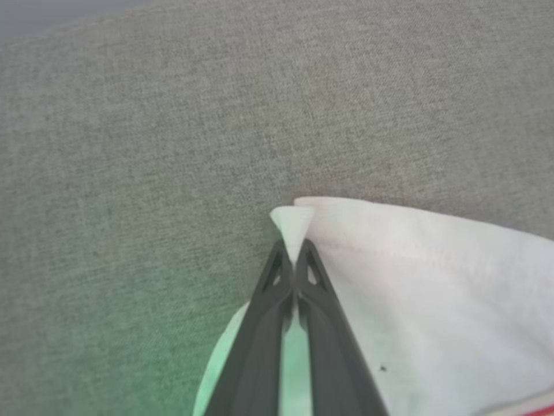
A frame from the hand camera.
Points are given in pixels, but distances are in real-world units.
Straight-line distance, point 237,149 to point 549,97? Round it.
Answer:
Point 237,149 and point 549,97 sit about 13 centimetres from each other.
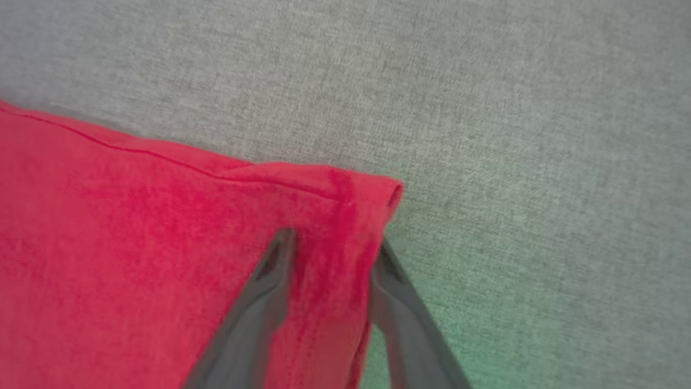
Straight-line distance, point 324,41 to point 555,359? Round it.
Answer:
Point 324,41 and point 555,359 sit about 14 centimetres from each other.
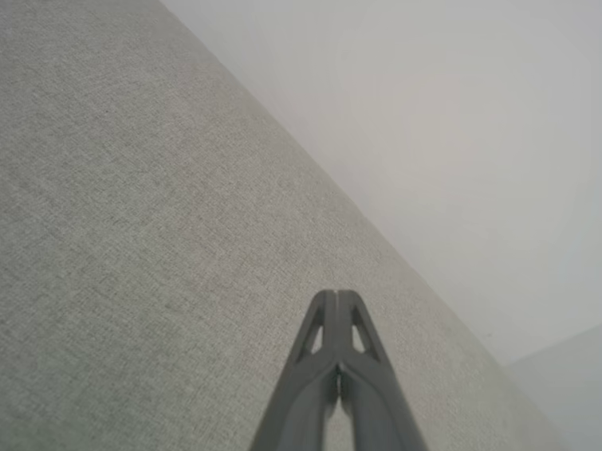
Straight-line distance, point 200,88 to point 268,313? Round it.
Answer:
Point 200,88 and point 268,313 sit about 20 centimetres from each other.
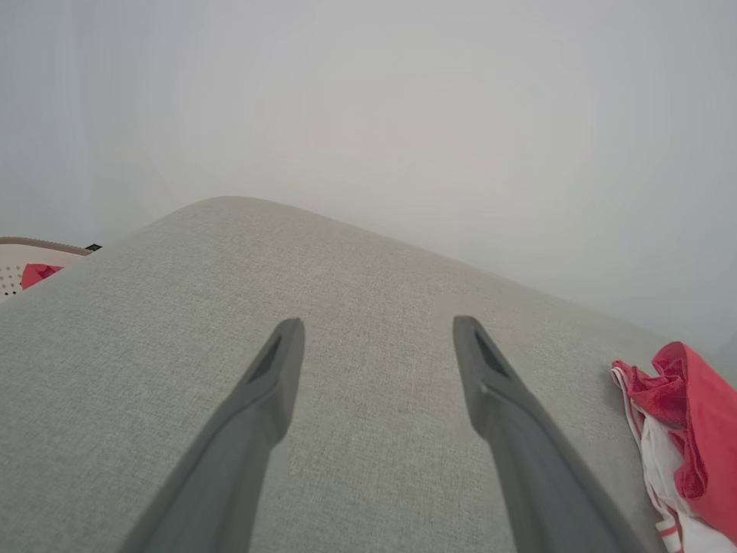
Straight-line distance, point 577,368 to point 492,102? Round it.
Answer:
Point 577,368 and point 492,102 sit about 42 centimetres from each other.
